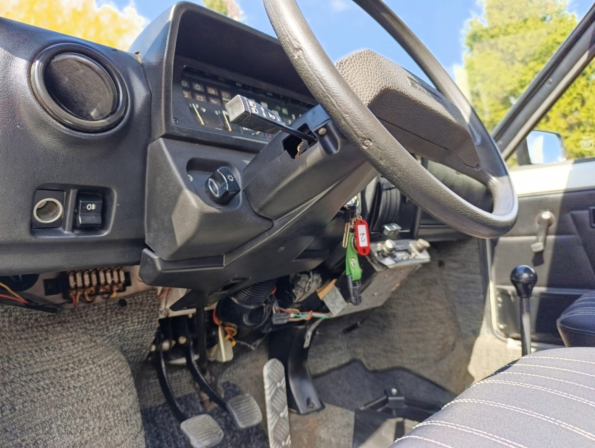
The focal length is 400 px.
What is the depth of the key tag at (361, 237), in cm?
57.0
